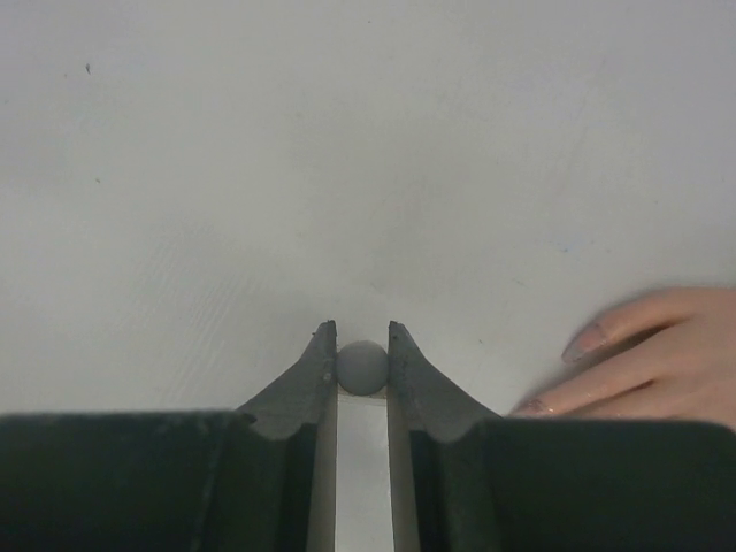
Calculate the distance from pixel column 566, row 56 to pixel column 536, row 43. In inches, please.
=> 0.9 in.
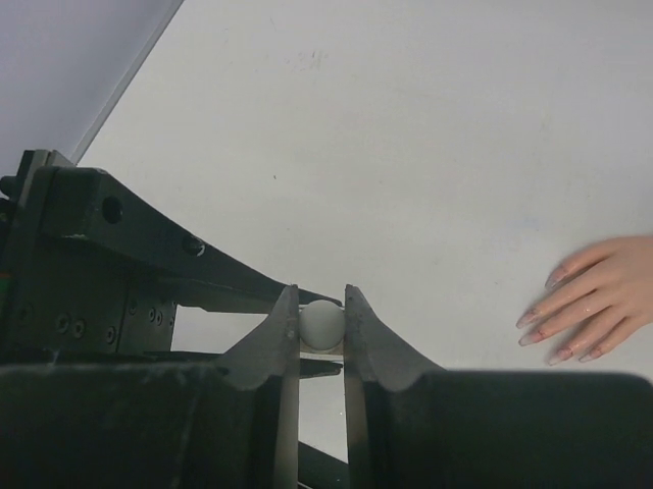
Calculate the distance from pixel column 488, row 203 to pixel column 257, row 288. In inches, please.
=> 14.8 in.
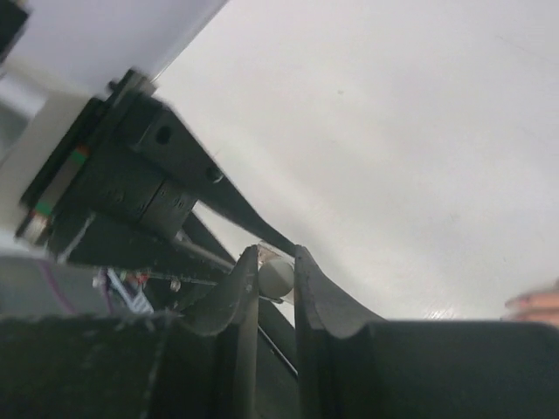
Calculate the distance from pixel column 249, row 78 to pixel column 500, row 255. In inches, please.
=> 16.6 in.
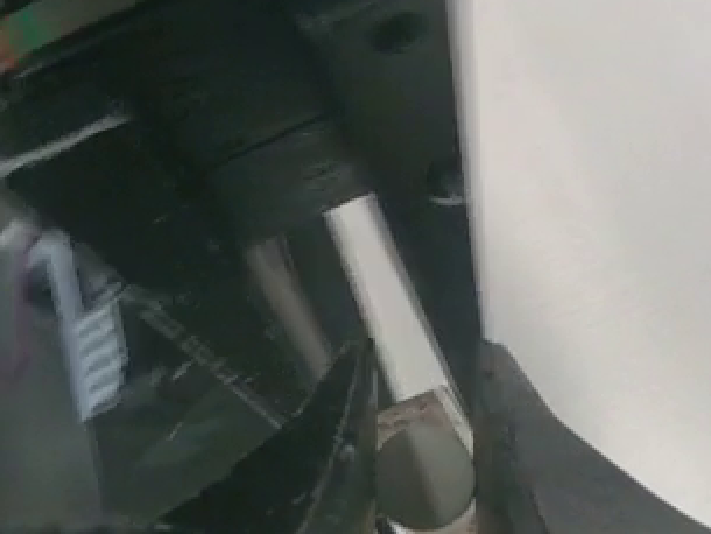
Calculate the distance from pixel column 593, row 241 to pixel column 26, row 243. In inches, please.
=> 13.2 in.
